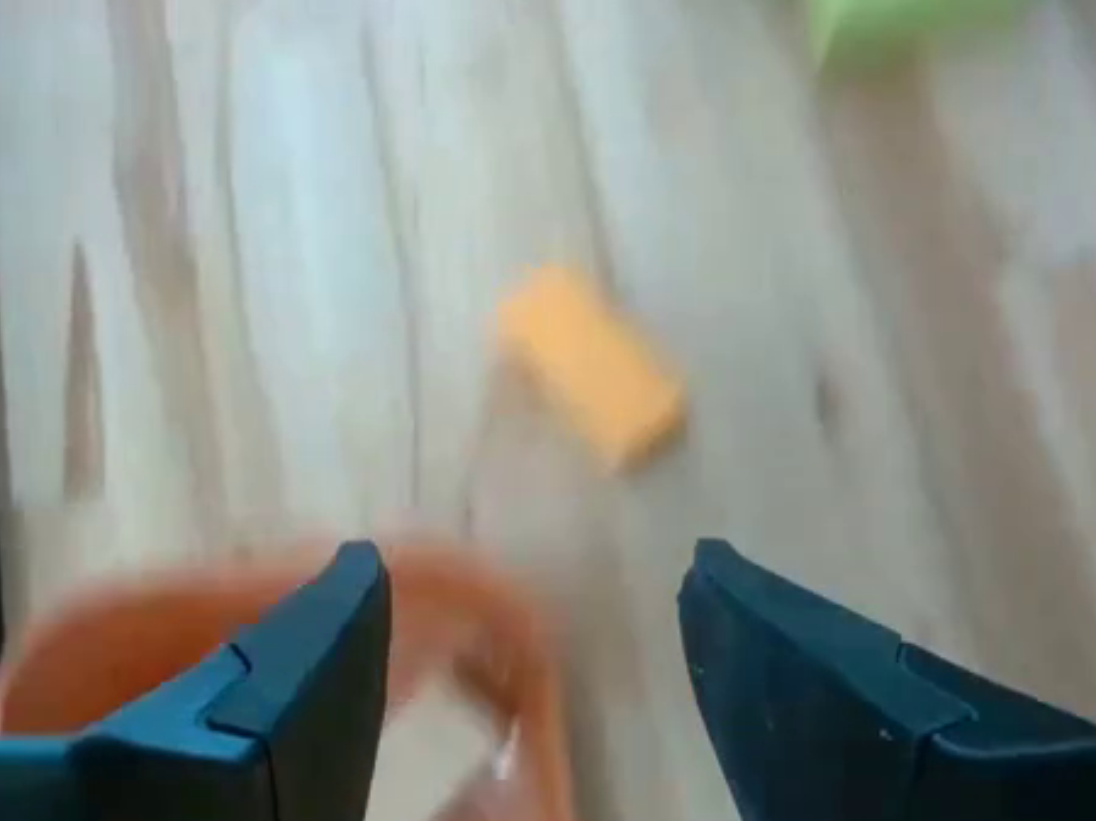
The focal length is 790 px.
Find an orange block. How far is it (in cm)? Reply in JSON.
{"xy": [590, 361], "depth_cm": 23.5}
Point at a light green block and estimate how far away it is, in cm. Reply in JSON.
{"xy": [860, 35], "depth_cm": 26.1}
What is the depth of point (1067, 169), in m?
0.243
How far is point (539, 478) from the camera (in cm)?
26.2
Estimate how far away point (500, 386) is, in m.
0.269
